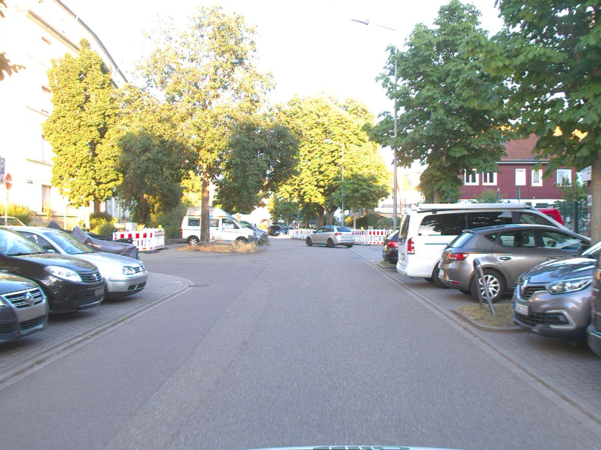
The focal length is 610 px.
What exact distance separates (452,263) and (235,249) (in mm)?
23149

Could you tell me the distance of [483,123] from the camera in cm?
2170

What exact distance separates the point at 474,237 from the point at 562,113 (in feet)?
10.7

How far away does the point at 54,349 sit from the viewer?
25.7 feet

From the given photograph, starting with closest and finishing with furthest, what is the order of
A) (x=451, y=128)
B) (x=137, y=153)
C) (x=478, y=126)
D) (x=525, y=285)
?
1. (x=525, y=285)
2. (x=451, y=128)
3. (x=478, y=126)
4. (x=137, y=153)

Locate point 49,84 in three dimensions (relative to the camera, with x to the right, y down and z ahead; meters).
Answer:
(-13.98, -7.48, 34.54)

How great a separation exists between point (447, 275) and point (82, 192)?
2734cm

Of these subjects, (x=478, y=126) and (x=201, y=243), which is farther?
(x=201, y=243)

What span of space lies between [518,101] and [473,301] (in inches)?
148

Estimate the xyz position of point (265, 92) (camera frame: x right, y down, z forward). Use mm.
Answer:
(-2036, -7374, 35499)

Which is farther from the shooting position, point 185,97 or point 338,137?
point 338,137

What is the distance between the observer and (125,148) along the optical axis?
31873 millimetres

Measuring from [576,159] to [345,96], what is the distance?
6577 cm

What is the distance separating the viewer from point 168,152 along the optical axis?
31789mm

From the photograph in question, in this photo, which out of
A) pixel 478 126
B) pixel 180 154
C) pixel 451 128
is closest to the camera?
pixel 451 128

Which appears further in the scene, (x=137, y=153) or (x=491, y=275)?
(x=137, y=153)

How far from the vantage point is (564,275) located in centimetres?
705

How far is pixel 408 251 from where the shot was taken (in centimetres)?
1428

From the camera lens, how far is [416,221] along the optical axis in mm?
14386

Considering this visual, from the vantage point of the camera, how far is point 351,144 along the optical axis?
5460 cm

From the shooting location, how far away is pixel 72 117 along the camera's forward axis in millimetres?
34018

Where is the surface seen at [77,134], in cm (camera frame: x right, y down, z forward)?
(-1225, -474, 3393)

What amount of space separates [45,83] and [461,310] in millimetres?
36476
